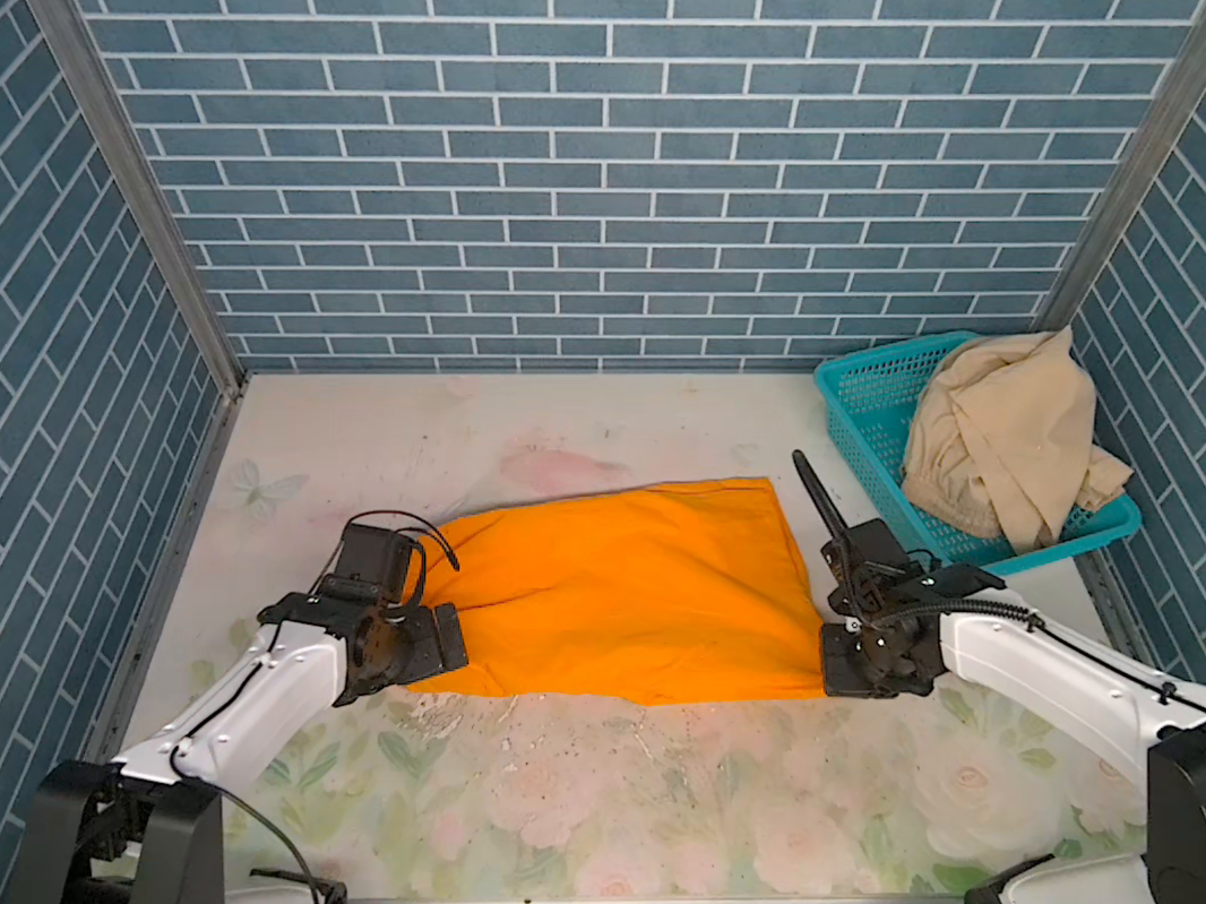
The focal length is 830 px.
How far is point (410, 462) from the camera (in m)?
1.152
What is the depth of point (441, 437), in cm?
117.7
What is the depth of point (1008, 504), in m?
0.991
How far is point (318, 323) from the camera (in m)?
1.222
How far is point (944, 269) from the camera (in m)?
1.153
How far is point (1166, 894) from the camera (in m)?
0.468
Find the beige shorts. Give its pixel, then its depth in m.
(1002, 432), 1.023 m
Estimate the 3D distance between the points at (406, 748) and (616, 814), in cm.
23.2
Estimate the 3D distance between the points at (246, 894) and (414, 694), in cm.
36.3
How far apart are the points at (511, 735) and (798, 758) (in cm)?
30.6
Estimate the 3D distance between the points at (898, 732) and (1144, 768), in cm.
45.7
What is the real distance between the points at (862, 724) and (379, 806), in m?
0.520
